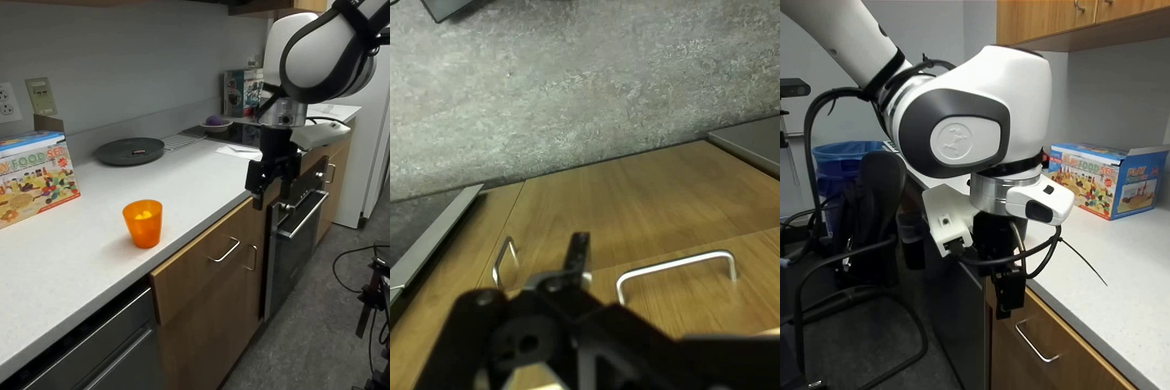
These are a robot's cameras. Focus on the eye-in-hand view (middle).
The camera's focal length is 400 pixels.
As the crow flies, the top drawer near (767, 282) to the spot at pixel (682, 30) is 830 millimeters.
Relative to the camera, the spot at pixel (581, 351) sits at a depth of 97 millimeters.
The top drawer near (767, 282) appears at a camera distance of 331 millimeters.
In the real scene, the spot at pixel (408, 137) and the spot at pixel (498, 37) are separated by 344 millimeters, point to point.
The spot at pixel (682, 30) lies at roughly 992 millimeters from the camera.
The spot at pixel (480, 330) has a depth from the camera of 98 millimeters.
Seen from the camera, the spot at pixel (504, 118) lies at a depth of 1044 millimeters.
From the viewpoint of this photo, the spot at pixel (449, 42) is 993 millimeters away.
